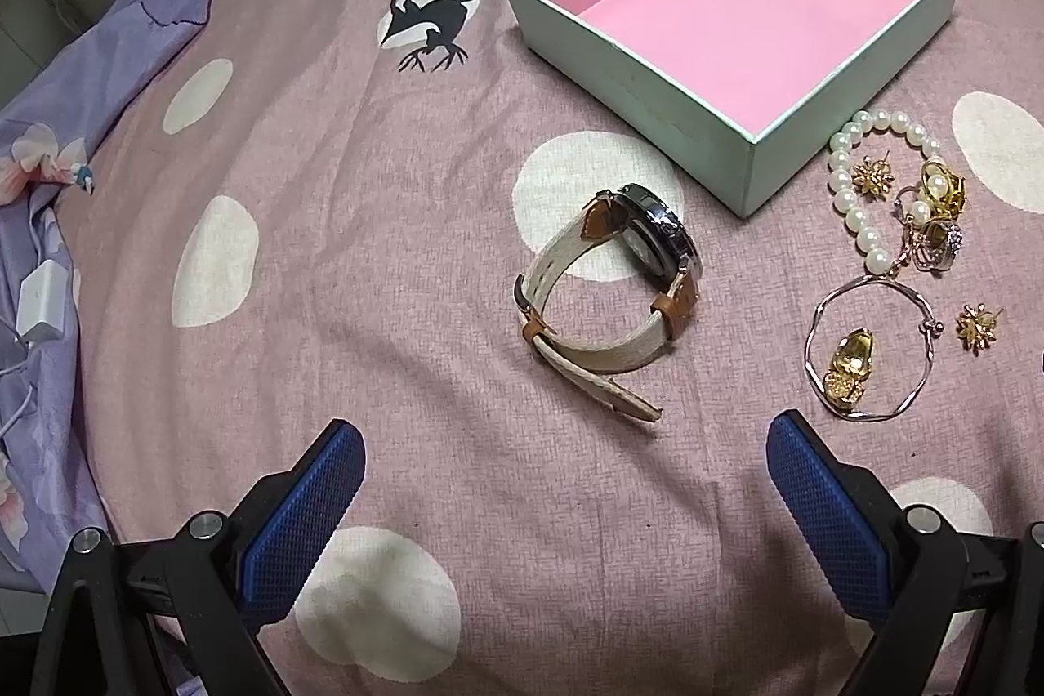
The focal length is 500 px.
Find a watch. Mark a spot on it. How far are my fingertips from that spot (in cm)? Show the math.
Where the fingertips would meet: pixel (565, 406), depth ≈ 13.1 cm
Watch: pixel (628, 214), depth ≈ 16.4 cm
Forward = object depth − fingertip depth = 16.4 − 13.1 = 3.3 cm
Right of the fingertips ≈ 2.1 cm
Down from the fingertips ≈ -5.5 cm
Total distance = √(forward² + right² + down²) = √(3.3² + 2.1² + (-5.5)²) = 6.7 cm
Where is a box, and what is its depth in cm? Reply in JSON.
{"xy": [751, 3], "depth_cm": 22.7}
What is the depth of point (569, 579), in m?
0.142
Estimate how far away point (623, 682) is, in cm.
12.5
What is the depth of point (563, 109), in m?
0.219
